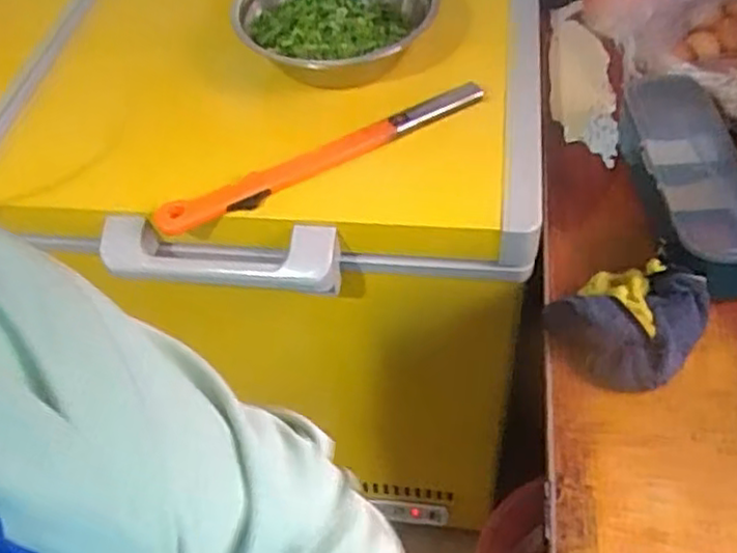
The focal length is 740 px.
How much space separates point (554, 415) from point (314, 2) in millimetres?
563

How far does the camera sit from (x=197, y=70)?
1.314 metres

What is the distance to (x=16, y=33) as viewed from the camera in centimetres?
124.5

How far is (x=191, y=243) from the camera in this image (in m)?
0.793

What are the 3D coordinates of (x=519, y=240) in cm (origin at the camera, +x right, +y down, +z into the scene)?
(15.2, -3.7, 74.0)

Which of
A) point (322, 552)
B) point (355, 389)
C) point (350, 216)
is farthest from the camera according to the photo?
point (355, 389)

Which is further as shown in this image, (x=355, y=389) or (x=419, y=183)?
(x=355, y=389)

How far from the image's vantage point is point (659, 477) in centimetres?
61.0

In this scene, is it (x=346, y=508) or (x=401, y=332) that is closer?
(x=346, y=508)

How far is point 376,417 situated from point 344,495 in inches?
27.35

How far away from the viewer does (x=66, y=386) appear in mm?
241

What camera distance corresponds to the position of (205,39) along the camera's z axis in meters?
1.253

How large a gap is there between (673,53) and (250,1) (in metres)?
0.519

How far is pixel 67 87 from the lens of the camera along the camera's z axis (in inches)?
56.36

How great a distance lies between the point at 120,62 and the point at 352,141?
774 mm

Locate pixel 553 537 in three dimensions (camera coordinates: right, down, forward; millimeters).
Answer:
(144, 203, 576)

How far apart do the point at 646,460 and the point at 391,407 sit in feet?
1.525

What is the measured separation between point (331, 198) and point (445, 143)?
0.143 metres

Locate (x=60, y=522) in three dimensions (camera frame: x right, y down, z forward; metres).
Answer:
(-0.094, 0.075, 0.225)

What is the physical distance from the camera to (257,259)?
0.793 meters

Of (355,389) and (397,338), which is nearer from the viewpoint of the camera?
(397,338)

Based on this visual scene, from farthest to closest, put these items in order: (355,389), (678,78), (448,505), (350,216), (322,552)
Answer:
(448,505), (355,389), (678,78), (350,216), (322,552)

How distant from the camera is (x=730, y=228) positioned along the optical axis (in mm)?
680
